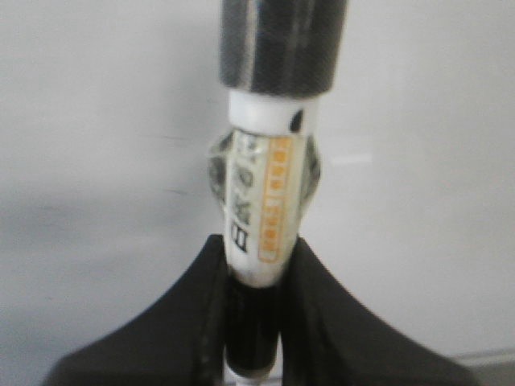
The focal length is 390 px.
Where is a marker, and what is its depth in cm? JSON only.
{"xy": [279, 43], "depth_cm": 7.2}
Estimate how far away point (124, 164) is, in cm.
14.8
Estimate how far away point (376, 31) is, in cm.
12.7
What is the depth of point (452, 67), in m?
0.138
